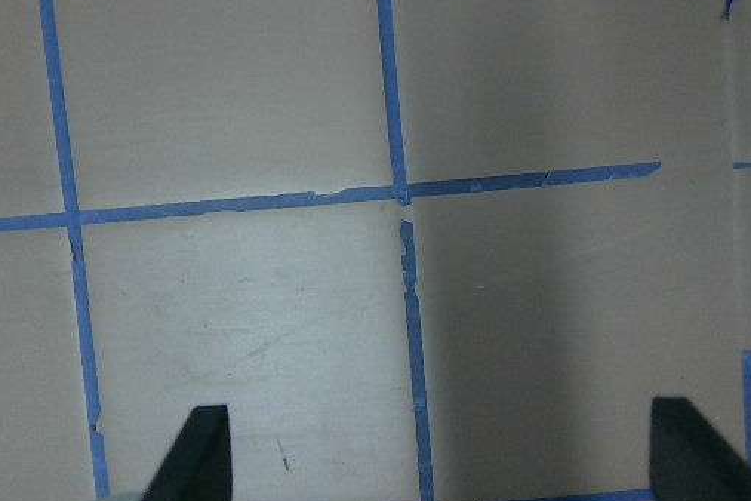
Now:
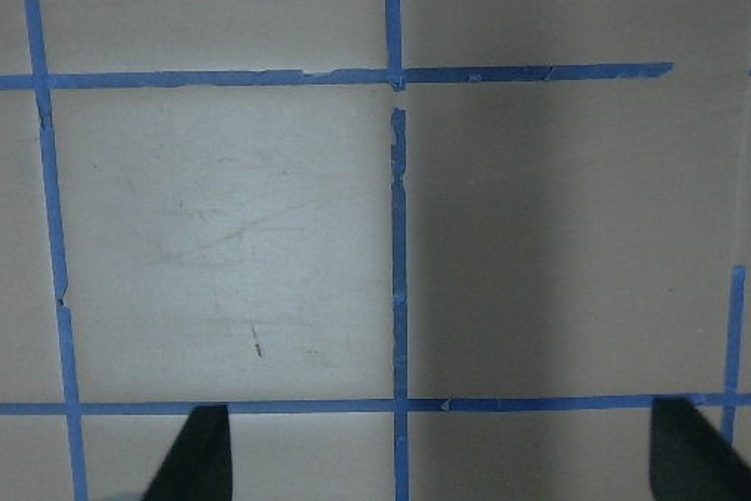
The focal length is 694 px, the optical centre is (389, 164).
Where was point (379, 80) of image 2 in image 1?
[387, 196]
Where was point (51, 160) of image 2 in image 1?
[82, 291]
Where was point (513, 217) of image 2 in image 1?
[523, 317]
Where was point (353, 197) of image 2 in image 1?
[368, 308]
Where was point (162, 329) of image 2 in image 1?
hidden
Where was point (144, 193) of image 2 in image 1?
[171, 317]
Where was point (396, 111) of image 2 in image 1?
[404, 224]
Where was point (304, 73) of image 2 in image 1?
[316, 194]
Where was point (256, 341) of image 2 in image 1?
[283, 455]
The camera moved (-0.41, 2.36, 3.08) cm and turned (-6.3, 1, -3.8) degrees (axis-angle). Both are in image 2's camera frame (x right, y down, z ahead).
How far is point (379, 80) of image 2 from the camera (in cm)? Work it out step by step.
Match in image 1: (387, 196)
Lens distortion: small
With the camera's turn undone = (387, 196) rotated by (6.3, -1, 3.8) degrees = (375, 119)
Disparity in y = 119 - 80 = 39 px
Pixels from centre = 119 - 164 = -45 px
Depth = (focal length * move down - pixels from centre * move ahead) / disparity = (694 * 2.36 - (-45) * 3.08) / 39 = (1637.84 - (-138.6)) / 39 = 1776.44 / 39 = 45.5 cm
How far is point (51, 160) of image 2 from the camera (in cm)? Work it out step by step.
Match in image 1: (82, 291)
Lens distortion: small
With the camera's turn undone = (82, 291) rotated by (6.3, -1, 3.8) degrees = (66, 193)
Disparity in y = 193 - 160 = 33 px
Pixels from centre = 193 - 164 = 29 px
Depth = (focal length * move down - pixels from centre * move ahead) / disparity = (694 * 2.36 - 29 * 3.08) / 33 = (1637.84 - 89.32) / 33 = 1548.52 / 33 = 46.9 cm
